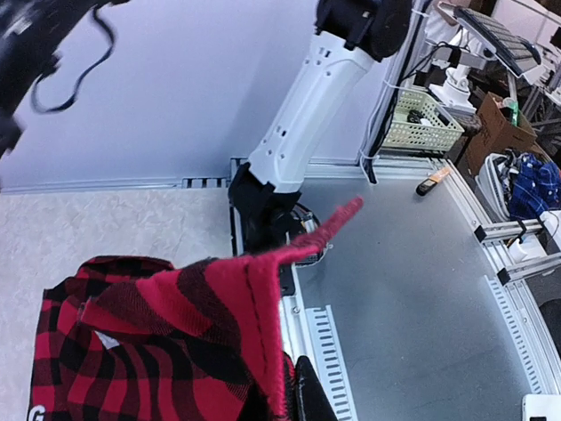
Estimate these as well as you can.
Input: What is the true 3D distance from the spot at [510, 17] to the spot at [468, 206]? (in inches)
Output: roughly 146.7in
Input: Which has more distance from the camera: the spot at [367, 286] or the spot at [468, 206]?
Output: the spot at [468, 206]
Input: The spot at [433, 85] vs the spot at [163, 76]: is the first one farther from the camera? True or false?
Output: true
